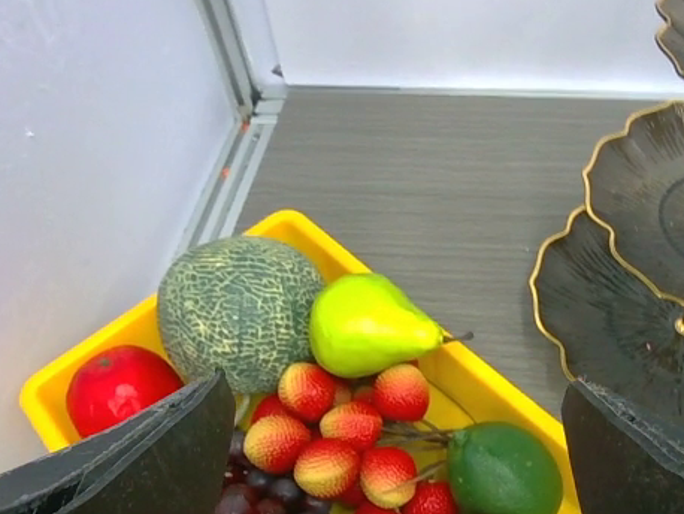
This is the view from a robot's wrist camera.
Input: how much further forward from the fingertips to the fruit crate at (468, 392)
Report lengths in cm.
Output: 14.6 centimeters
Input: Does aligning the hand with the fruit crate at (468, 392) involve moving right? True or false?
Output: true
